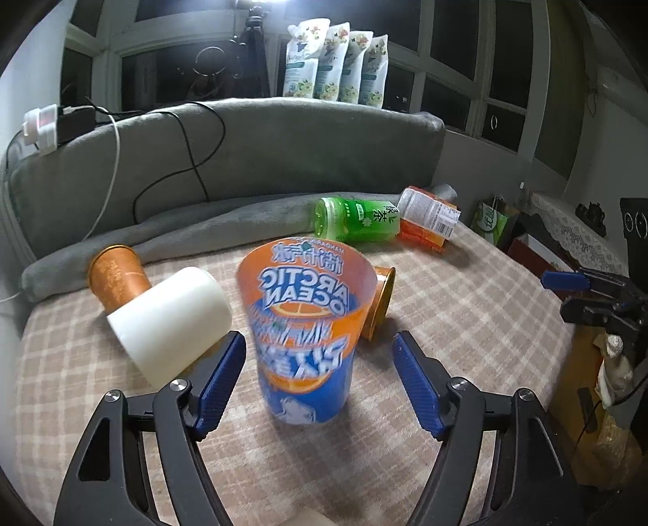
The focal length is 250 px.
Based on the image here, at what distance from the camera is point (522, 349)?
22.2 centimetres

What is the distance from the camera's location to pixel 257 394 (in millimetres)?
182

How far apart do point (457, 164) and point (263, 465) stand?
68.4 centimetres

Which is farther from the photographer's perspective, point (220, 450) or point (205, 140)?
point (205, 140)

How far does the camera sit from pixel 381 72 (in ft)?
1.497

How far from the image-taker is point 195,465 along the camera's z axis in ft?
0.135

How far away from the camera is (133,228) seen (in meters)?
0.268

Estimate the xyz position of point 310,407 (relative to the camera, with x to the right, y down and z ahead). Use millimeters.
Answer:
(-6, 81, 131)

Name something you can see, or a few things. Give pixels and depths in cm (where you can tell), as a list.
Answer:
- orange cup [381,302]
- checked cloth [466,291]: 30.4 cm
- white cup [170,324]: 15.6 cm

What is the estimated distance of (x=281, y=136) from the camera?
0.321m

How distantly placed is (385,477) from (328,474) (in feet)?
0.139

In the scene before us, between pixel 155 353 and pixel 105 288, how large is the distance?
0.352 ft

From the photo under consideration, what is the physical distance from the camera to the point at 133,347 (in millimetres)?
129

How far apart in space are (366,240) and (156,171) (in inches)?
12.50

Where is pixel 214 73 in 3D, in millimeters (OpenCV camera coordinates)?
(-445, -832, 741)

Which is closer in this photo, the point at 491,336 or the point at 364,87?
the point at 491,336

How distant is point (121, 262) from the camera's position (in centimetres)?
19.4

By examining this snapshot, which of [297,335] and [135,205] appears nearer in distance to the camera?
[297,335]
